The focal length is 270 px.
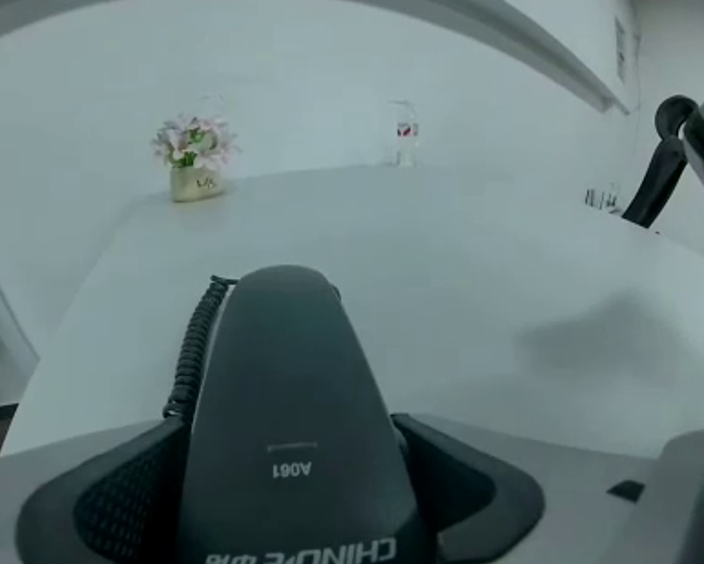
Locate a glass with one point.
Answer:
(403,132)

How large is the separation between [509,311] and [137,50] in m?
0.922

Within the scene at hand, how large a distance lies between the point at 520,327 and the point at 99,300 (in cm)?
36.1

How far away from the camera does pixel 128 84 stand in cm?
46.5

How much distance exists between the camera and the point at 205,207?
18.51 inches

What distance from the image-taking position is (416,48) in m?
0.841

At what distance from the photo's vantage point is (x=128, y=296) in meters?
0.196

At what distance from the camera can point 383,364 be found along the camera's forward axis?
16.7cm

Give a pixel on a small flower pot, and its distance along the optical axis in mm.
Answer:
(188, 159), 457 mm

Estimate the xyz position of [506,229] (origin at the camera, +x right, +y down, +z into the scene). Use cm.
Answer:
(23.7, -7.9, 40.8)

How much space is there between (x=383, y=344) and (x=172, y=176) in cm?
57.4

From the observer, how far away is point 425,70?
0.895 metres

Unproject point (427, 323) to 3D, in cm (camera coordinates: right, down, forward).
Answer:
(5.6, 3.0, 20.4)

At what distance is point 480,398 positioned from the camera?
14.9 centimetres

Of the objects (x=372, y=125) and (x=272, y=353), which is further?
(x=372, y=125)

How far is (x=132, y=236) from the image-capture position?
0.328m

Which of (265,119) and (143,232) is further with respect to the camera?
(265,119)

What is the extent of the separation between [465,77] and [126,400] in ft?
4.626

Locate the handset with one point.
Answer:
(287, 440)

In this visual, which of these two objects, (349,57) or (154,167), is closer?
(154,167)
